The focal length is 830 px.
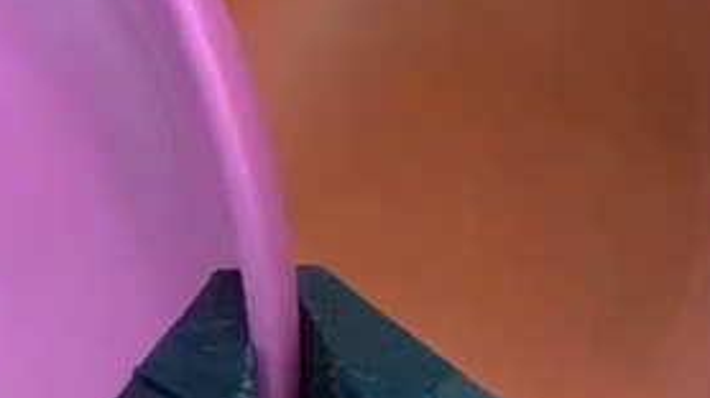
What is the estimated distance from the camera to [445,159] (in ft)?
0.775

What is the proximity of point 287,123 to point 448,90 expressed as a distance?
5.2 centimetres

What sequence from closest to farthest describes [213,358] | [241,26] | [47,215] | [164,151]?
[213,358], [164,151], [47,215], [241,26]

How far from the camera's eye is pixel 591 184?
0.717ft

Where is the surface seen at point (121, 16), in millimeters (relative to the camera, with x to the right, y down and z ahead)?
(-35, -27, 119)

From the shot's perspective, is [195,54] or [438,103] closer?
[195,54]

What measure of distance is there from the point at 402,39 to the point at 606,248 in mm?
77

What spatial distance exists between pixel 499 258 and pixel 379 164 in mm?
43

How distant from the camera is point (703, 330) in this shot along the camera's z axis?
204 millimetres

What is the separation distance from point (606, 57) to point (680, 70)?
0.055ft

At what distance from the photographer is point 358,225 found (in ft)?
0.816

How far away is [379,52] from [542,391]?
0.101m

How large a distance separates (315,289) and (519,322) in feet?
0.459

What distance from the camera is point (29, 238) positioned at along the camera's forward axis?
14.3 cm

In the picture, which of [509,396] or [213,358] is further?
[509,396]

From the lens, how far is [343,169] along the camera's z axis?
25.0cm

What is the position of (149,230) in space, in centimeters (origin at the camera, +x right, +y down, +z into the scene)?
(-3.2, 0.5, 12.5)

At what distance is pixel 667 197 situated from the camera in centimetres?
21.0

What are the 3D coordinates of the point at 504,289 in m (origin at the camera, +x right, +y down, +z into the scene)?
(0.038, 0.024, 0.231)

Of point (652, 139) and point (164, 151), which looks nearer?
point (164, 151)

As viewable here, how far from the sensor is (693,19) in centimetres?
19.9

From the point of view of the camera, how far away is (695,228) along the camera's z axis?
207 mm

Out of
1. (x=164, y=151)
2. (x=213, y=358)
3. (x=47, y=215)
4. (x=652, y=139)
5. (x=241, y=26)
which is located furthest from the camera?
(x=241, y=26)
